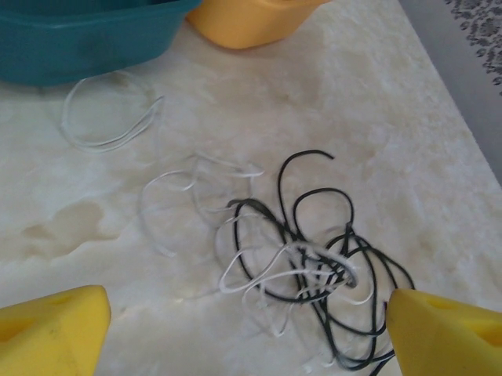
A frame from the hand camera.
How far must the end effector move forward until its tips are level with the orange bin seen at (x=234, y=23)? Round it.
Only counting the approach direction, the orange bin seen at (x=234, y=23) is forward of the fingertip plane by 0.21 m.

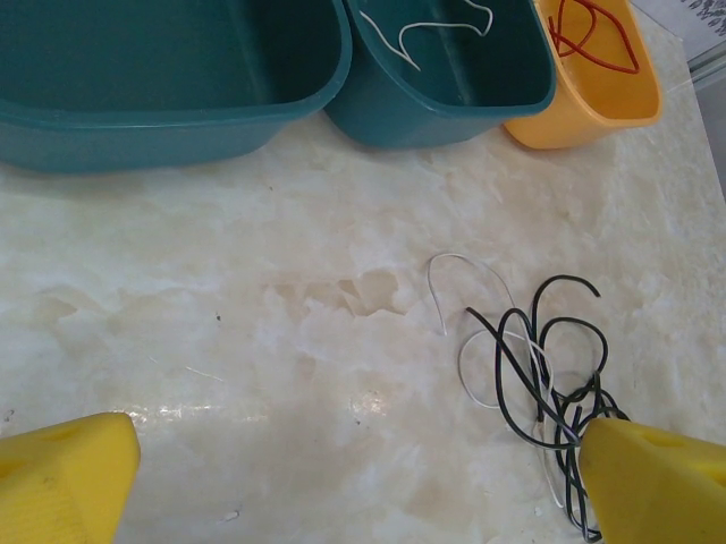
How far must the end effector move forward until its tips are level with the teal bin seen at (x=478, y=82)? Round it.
Only counting the approach direction, the teal bin seen at (x=478, y=82) is forward of the fingertip plane by 0.29 m.

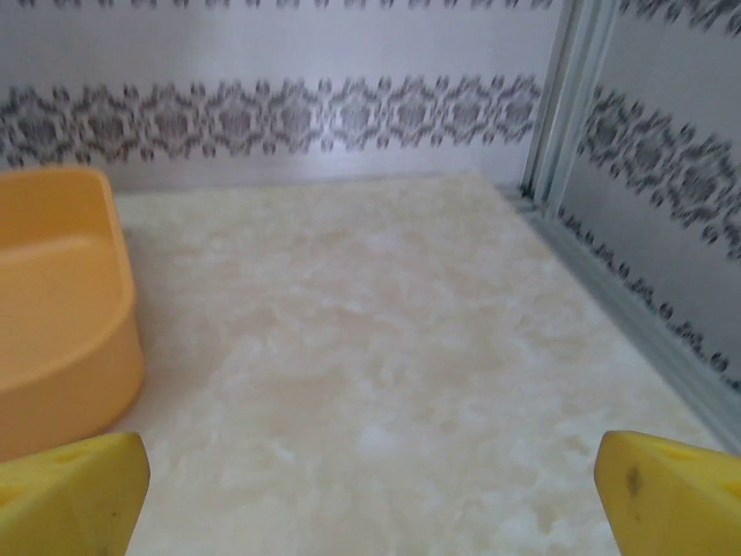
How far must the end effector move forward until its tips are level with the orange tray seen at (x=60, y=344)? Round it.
Only counting the approach direction, the orange tray seen at (x=60, y=344) is forward of the fingertip plane by 0.18 m.

